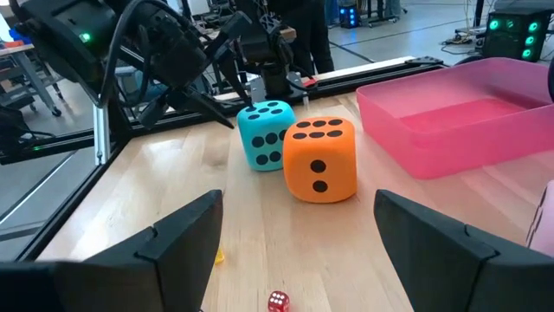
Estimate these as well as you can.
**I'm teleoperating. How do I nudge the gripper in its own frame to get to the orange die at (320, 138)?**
Right 3.7cm, down 3.6cm, forward 19.6cm.

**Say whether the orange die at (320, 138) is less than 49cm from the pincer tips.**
Yes.

